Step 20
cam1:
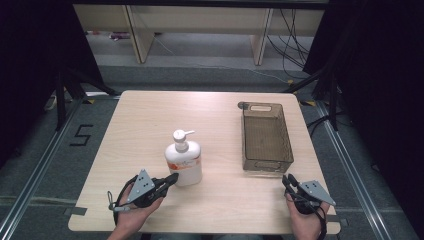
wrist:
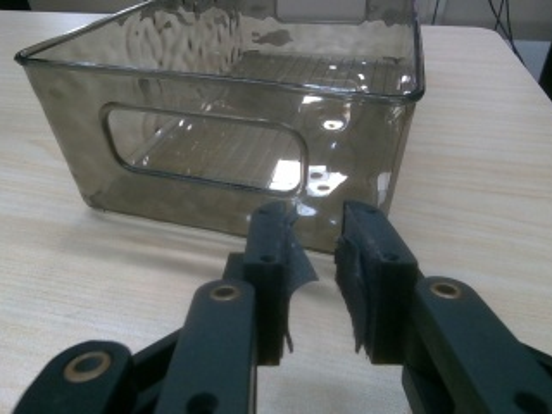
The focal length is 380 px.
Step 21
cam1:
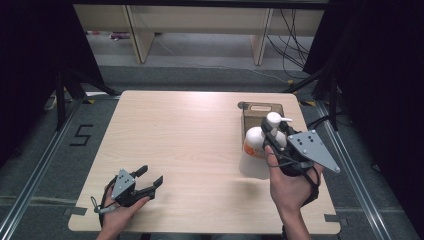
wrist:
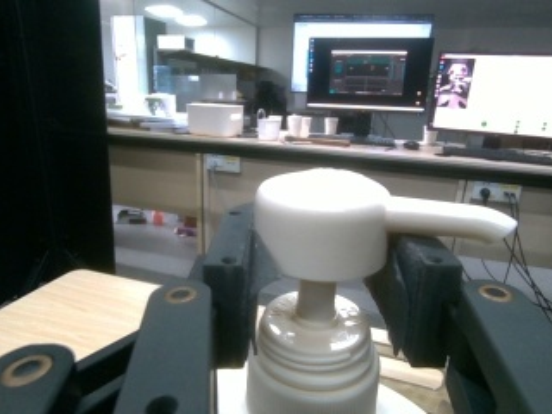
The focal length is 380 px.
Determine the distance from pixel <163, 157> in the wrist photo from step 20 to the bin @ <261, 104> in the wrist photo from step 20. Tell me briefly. I get 6.7cm.
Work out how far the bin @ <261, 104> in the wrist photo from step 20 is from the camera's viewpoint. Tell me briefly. I'd estimate 12.2cm.
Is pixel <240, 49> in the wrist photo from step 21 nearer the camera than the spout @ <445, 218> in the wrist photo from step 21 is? No.
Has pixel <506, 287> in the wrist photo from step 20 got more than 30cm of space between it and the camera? No.
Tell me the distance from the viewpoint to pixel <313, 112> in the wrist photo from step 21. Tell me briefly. About 204.7cm.
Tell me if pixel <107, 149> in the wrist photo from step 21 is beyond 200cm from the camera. No.
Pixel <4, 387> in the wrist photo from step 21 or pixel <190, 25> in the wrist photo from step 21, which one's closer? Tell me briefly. That's pixel <4, 387> in the wrist photo from step 21.
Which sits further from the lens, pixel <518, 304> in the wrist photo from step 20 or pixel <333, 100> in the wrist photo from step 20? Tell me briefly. The more distant is pixel <518, 304> in the wrist photo from step 20.
